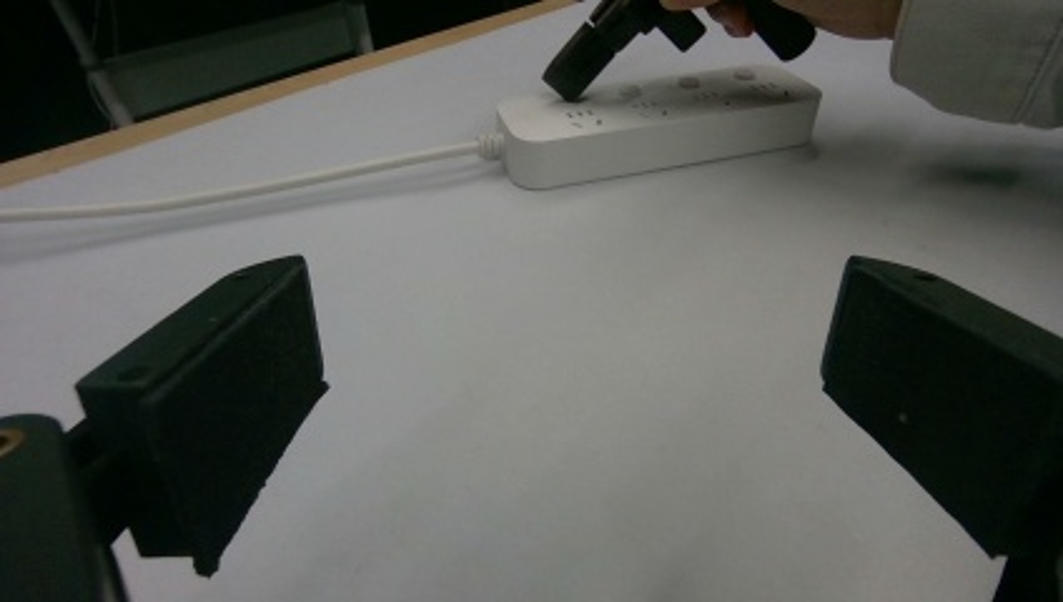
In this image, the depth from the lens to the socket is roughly thirty-one centimetres.
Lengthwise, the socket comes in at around twenty centimetres.
